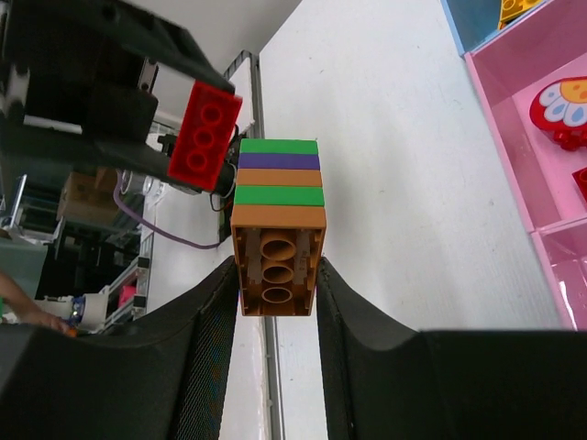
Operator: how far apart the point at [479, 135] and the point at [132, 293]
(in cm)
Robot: 97.2
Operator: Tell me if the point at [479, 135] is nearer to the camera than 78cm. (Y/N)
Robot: Y
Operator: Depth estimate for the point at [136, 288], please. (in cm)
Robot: 102.2
